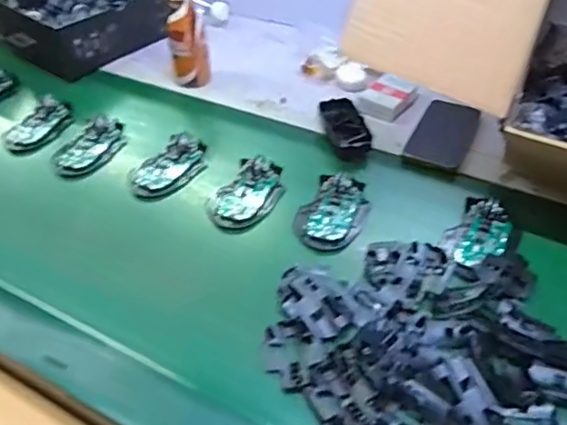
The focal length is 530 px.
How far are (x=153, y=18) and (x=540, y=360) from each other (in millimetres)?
776

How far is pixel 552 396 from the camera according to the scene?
44.8 cm

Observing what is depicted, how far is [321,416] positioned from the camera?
17.14 inches

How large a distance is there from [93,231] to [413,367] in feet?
1.44

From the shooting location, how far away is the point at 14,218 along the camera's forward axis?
0.73 metres

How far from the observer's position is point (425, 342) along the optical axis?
1.577 feet

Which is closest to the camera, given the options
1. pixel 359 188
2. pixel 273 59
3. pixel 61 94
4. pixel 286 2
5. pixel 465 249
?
pixel 465 249

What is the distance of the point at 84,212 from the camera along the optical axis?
2.268ft

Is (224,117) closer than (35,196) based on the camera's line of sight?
No

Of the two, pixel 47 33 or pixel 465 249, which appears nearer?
pixel 465 249

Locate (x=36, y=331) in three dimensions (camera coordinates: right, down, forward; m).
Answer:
(-0.241, 0.117, 0.522)

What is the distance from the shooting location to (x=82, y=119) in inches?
30.78

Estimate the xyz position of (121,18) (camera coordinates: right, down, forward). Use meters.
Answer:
(-0.263, -0.315, 0.868)

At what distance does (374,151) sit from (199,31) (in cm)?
31.8

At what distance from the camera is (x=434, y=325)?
49.6 cm

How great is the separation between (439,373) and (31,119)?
2.113 feet

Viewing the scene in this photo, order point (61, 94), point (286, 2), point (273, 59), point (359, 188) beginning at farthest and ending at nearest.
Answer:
point (286, 2) → point (273, 59) → point (61, 94) → point (359, 188)

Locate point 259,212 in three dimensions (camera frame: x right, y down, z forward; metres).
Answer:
(-0.028, -0.001, 0.621)

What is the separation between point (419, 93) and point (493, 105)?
28.3 centimetres

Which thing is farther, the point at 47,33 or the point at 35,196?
the point at 47,33

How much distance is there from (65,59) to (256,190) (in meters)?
0.43

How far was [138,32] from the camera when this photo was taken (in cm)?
90.2

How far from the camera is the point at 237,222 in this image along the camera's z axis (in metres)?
0.61
